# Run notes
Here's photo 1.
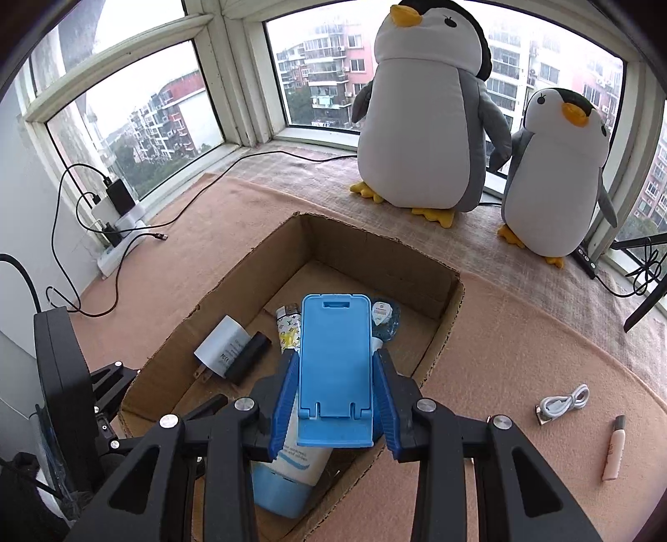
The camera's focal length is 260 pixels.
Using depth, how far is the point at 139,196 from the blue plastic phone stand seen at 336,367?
A string stretched from the point at 139,196 to the blue plastic phone stand seen at 336,367 would measure 0.581 metres.

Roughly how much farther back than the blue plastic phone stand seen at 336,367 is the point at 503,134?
The offset in depth of the point at 503,134 relative to the blue plastic phone stand seen at 336,367 is 0.083 metres.

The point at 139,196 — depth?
Seen from the camera, the point at 139,196 lies at a depth of 0.419 metres.

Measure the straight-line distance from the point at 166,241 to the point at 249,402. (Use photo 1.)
The actual distance between the point at 166,241 and the point at 249,402 is close to 0.396 metres.

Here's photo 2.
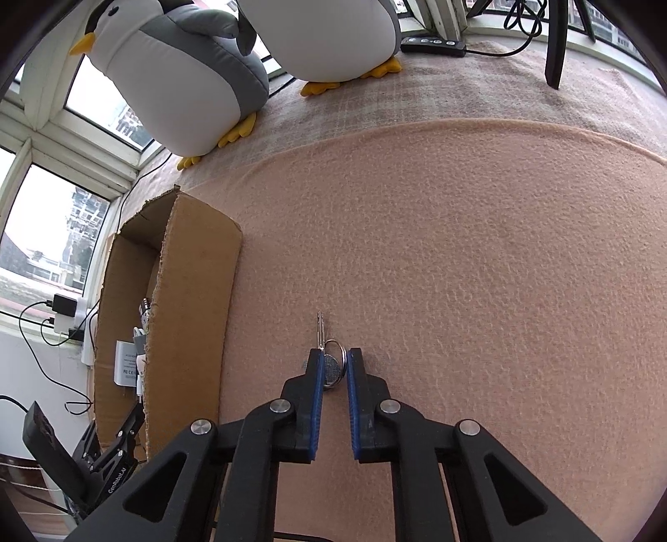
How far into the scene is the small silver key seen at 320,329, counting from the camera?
Relative to the camera, the small silver key seen at 320,329 sits at a depth of 0.140 metres.

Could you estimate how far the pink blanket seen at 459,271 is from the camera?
The pink blanket seen at 459,271 is at a depth of 0.116 metres.

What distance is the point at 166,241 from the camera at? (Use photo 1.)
From where the picture was taken, the point at 166,241 is about 0.359 metres away.

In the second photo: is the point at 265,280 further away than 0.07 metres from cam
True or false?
true

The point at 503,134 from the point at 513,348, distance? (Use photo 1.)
The point at 503,134 and the point at 513,348 sit about 0.229 metres from each other.

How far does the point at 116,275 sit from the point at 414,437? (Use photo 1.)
Taking depth into account, the point at 414,437 and the point at 116,275 are 0.496 metres apart.

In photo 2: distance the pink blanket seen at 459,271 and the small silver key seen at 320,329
The 3D distance between the pink blanket seen at 459,271 and the small silver key seen at 320,329 comes to 0.079 metres.

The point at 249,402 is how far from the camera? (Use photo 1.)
Relative to the camera, the point at 249,402 sits at a depth of 0.078 metres.

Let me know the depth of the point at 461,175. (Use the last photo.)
Judging by eye, the point at 461,175 is 0.125 metres from the camera.

